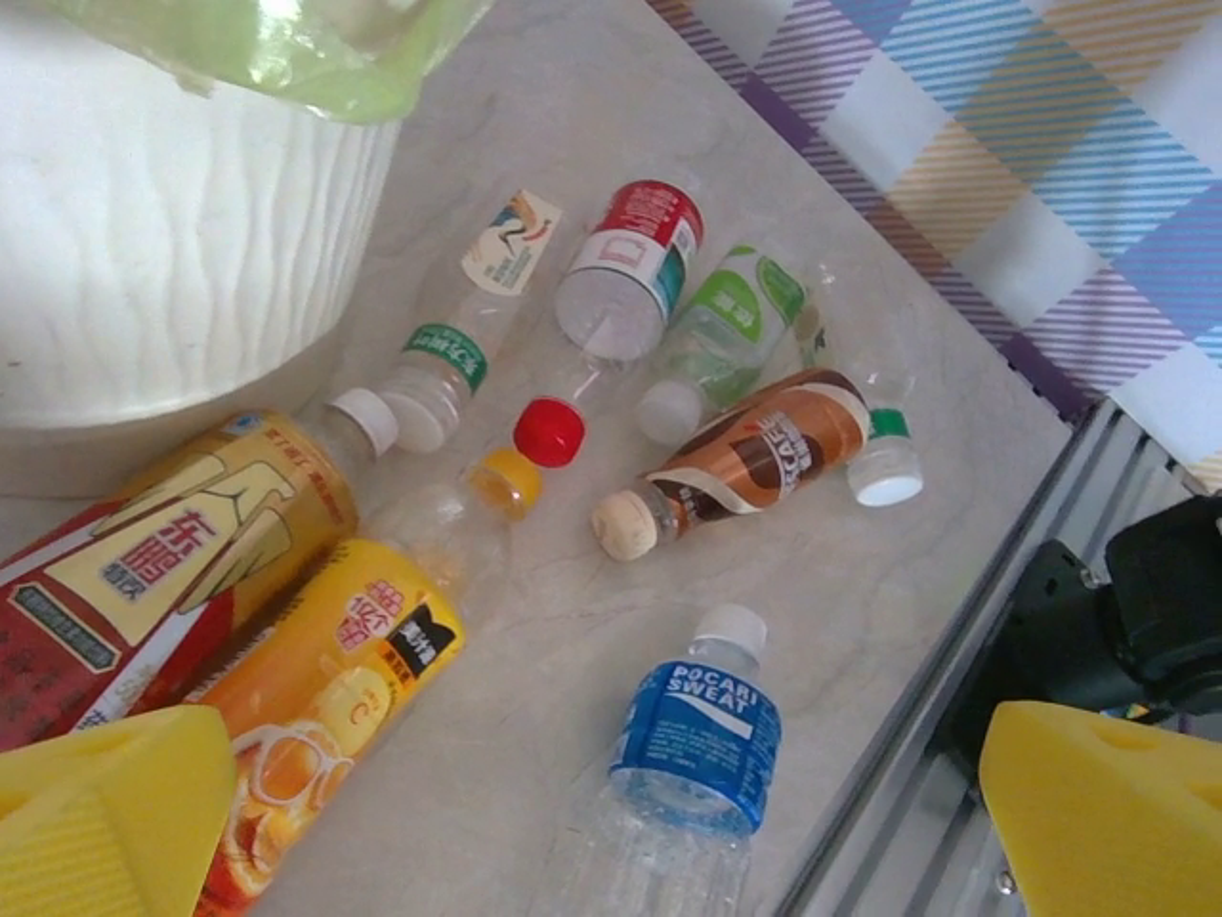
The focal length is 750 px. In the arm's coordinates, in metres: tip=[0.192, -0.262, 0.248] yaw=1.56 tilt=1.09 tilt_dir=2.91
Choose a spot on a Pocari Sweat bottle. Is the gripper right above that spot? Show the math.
Pocari Sweat bottle: at (659, 849)
Where the gripper would land: (359, 886)
Gap right in the picture ≈ 0.121 m
Gap up in the picture ≈ 0.016 m
Picture right, in the arm's axes = (cos(yaw), sin(yaw)) = (cos(1.56), sin(1.56)) = (0.011, 1.000)
Picture up, in the arm's axes = (-sin(yaw), cos(yaw)) = (-1.000, 0.011)
Move = gap right × picture right + gap up × picture up = 0.121 × (0.011, 1.000) + 0.016 × (-1.000, 0.011) = (-0.015, 0.121) m
Target = tip + move = (0.192, -0.262) + (-0.015, 0.121) = (0.177, -0.141) m
Length of the move = √((-0.015)² + 0.121²) = 0.122 m
Lined up (within 0.02 m)? 0.122 ≥ 0.02, so no
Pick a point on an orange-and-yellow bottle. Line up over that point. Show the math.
Orange-and-yellow bottle: at (371, 629)
Where the gripper would land: (359, 886)
Gap right in the picture ≈ -0.016 m
Gap up in the picture ≈ 0.073 m
Picture right, in the arm's axes = (cos(yaw), sin(yaw)) = (cos(1.56), sin(1.56)) = (0.011, 1.000)
Picture up, in the arm's axes = (-sin(yaw), cos(yaw)) = (-1.000, 0.011)
Move = gap right × picture right + gap up × picture up = -0.016 × (0.011, 1.000) + 0.073 × (-1.000, 0.011) = (-0.073, -0.015) m
Target = tip + move = (0.192, -0.262) + (-0.073, -0.015) = (0.119, -0.277) m
Length of the move = √((-0.073)² + (-0.015)²) = 0.075 m
Already lined up (within 0.02 m)? 0.075 ≥ 0.02, so no
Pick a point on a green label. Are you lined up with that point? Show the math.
Green label: at (443, 342)
Where the gripper would land: (359, 886)
Gap right in the picture ≈ -0.004 m
Gap up in the picture ≈ 0.212 m
Picture right, in the arm's axes = (cos(yaw), sin(yaw)) = (cos(1.56), sin(1.56)) = (0.011, 1.000)
Picture up, in the arm's axes = (-sin(yaw), cos(yaw)) = (-1.000, 0.011)
Move = gap right × picture right + gap up × picture up = -0.004 × (0.011, 1.000) + 0.212 × (-1.000, 0.011) = (-0.212, -0.002) m
Target = tip + move = (0.192, -0.262) + (-0.212, -0.002) = (-0.020, -0.264) m
Length of the move = √((-0.212)² + (-0.002)²) = 0.212 m
Lined up (within 0.02 m)? 0.212 ≥ 0.02, so no
